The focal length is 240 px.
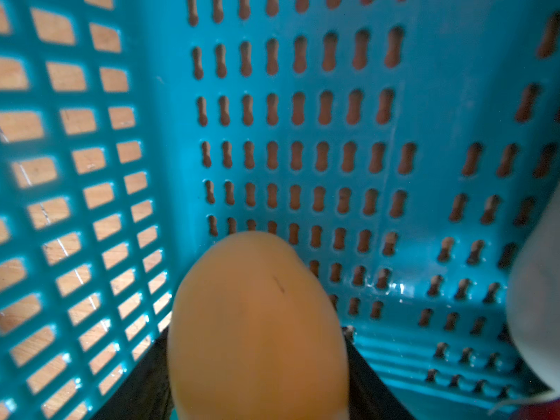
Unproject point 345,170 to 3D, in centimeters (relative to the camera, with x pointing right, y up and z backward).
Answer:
(2.3, 1.3, -8.8)

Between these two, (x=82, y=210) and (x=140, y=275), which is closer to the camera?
(x=82, y=210)

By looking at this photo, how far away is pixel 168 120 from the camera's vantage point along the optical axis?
8.7 cm

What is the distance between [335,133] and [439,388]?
4.65 inches

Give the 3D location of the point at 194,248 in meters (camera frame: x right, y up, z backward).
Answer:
(-0.041, -0.017, -0.109)

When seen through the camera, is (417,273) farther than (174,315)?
Yes

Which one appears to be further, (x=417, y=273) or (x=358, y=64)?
(x=417, y=273)

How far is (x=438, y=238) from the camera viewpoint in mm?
92

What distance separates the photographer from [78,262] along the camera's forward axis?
0.218 feet

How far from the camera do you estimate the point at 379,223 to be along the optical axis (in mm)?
93

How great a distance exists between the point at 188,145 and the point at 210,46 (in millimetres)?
34

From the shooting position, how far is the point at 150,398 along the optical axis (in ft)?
0.23

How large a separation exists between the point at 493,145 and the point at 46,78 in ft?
0.42

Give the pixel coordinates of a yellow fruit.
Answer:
(257, 308)

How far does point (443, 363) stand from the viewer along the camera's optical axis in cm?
11.3

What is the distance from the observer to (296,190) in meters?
0.09

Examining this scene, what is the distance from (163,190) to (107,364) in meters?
0.07

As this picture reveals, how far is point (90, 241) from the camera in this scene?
69 mm
